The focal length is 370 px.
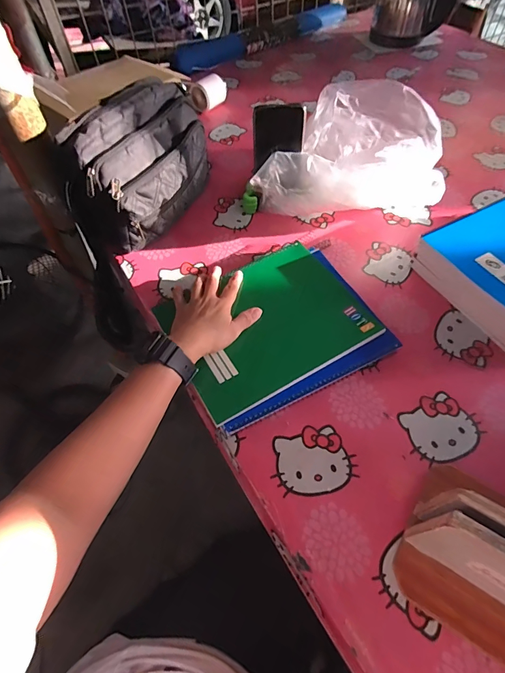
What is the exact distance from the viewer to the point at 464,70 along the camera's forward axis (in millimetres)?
928

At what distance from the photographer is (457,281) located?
51.2cm

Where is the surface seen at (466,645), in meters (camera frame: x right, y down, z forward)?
(0.186, 0.267, 0.317)

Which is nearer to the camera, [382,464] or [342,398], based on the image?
[382,464]

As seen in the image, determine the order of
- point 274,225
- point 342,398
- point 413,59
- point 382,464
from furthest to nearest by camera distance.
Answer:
point 413,59
point 274,225
point 342,398
point 382,464

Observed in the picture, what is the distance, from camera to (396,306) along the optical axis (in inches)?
20.58

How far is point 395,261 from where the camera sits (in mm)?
571

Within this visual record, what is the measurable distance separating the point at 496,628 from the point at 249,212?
2.005 ft

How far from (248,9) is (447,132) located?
74.6cm

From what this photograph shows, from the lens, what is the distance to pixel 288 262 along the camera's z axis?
21.51 inches

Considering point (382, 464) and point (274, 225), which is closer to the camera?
point (382, 464)

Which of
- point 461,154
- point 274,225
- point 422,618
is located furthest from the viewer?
point 461,154

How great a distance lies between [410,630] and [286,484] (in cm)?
16.1

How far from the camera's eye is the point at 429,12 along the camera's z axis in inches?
38.83

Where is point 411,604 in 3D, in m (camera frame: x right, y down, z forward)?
(0.145, 0.244, 0.334)

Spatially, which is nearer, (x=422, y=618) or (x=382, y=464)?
(x=422, y=618)

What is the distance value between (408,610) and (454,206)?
0.61 meters

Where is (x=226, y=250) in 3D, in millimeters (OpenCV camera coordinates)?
(-42, -140, 597)

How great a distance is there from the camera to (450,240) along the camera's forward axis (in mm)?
502

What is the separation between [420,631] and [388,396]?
0.23 m

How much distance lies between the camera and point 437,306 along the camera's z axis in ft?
1.70

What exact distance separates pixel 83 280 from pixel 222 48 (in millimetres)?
776

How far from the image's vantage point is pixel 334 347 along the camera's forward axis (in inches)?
18.73
